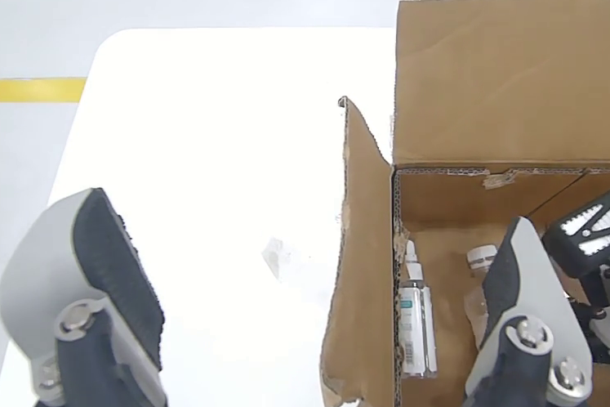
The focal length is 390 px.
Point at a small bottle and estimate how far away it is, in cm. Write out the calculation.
Pixel: (416, 333)
Endpoints: (407, 243), (420, 378)
Size in the image = √((420 − 407)² + (378 − 243)²) = 136 px
True size ≈ 14.0 cm
Distance = focal length × true size ÷ size in the image = 390 × 14.0 ÷ 136 = 40.1 cm
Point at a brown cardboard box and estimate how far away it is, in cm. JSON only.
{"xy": [528, 106], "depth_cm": 28.5}
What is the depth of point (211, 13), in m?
1.37
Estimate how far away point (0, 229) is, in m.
1.21
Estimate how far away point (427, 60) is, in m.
0.28
